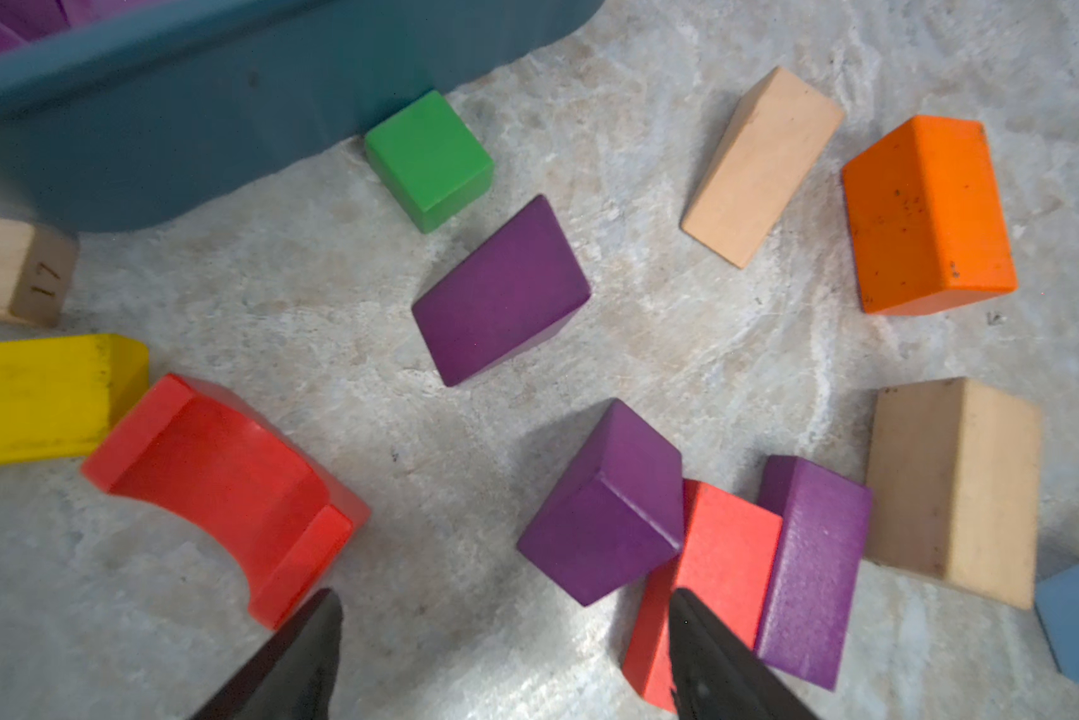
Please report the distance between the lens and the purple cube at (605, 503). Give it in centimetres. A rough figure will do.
11

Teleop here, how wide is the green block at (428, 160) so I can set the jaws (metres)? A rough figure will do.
0.03

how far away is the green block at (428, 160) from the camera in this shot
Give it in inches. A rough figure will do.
5

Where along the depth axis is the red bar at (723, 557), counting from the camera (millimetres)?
127

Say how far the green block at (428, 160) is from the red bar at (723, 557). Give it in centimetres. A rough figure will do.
14

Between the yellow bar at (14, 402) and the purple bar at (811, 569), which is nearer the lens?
yellow bar

